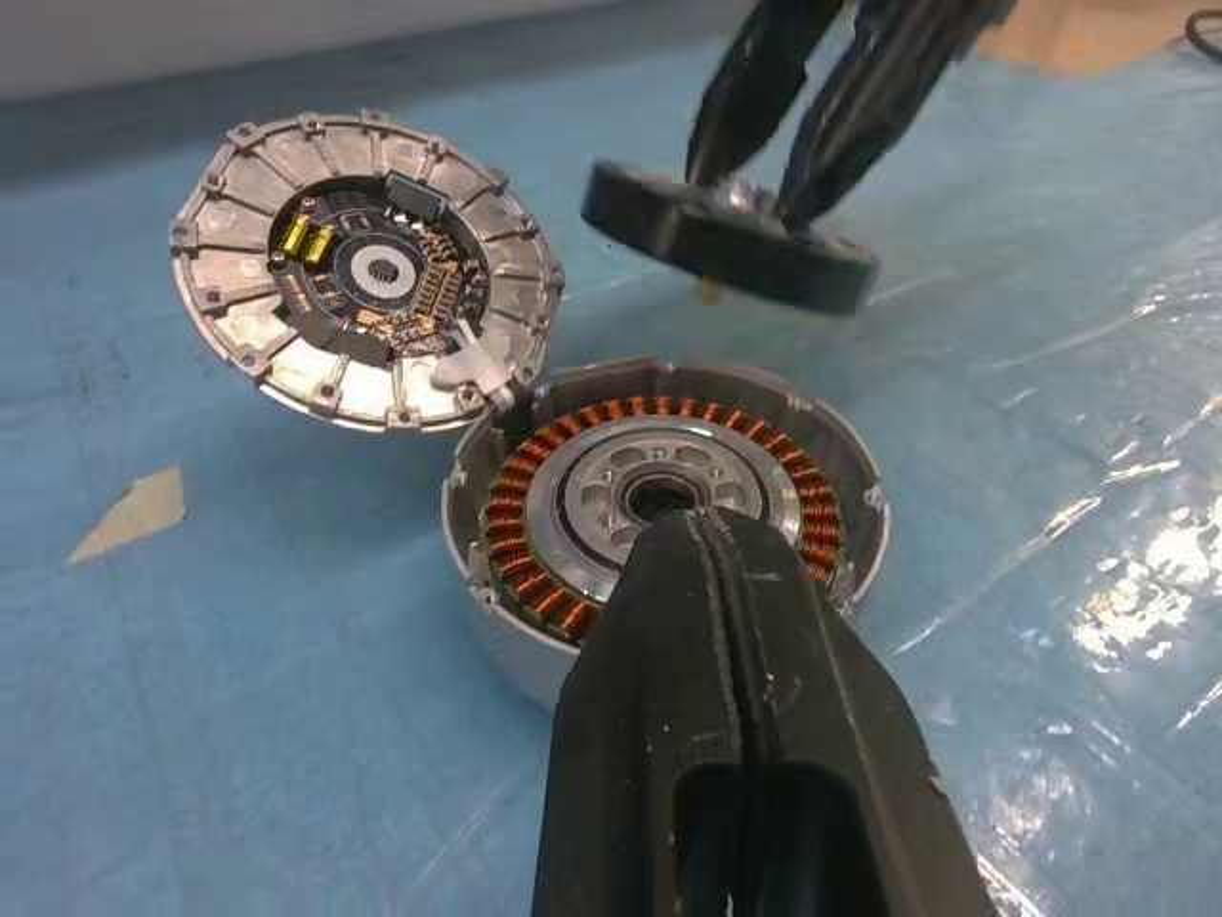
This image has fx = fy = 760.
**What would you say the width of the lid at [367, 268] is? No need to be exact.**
approx. 4 in

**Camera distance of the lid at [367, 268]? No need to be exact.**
approx. 7 in

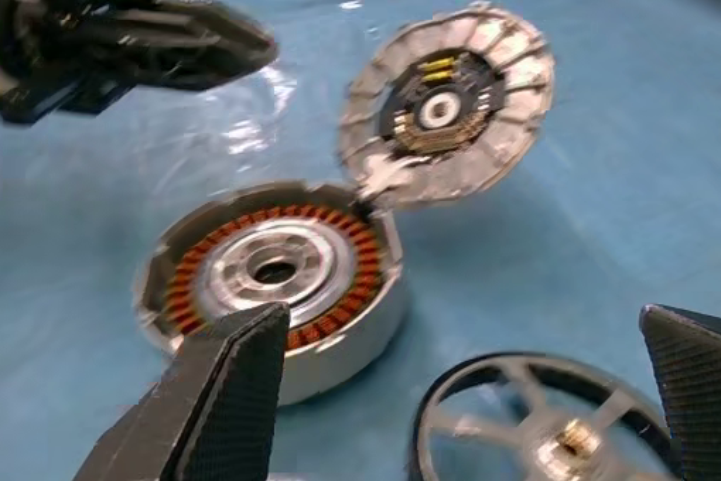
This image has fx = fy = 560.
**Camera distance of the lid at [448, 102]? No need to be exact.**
approx. 9 in

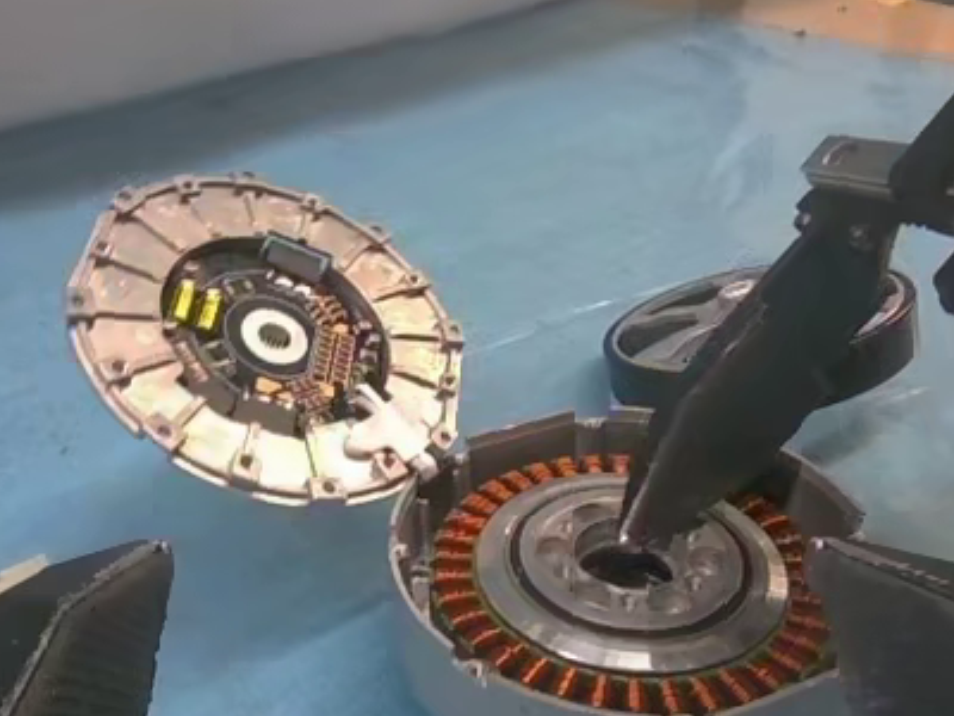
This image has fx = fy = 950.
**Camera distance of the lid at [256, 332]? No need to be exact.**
approx. 9 in

